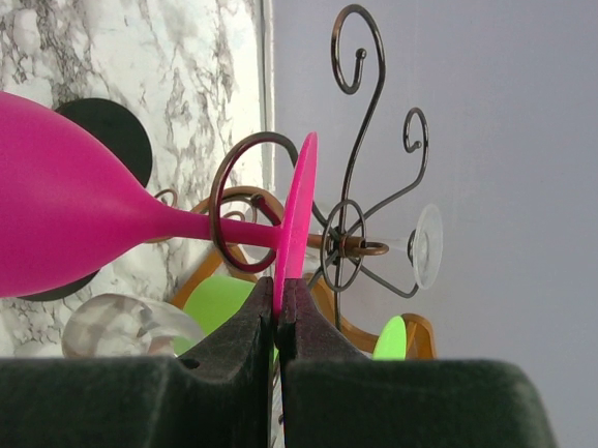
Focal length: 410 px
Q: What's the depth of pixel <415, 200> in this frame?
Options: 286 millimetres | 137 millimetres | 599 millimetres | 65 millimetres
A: 599 millimetres
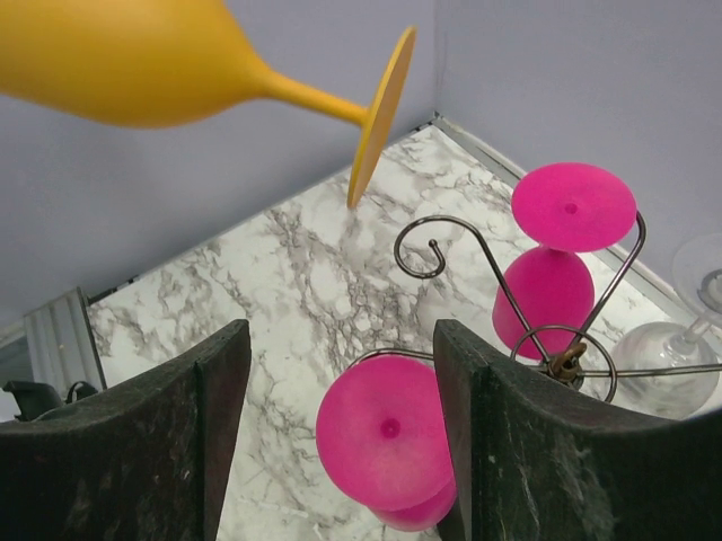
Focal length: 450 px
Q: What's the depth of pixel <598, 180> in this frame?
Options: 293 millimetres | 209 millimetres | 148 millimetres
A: 293 millimetres
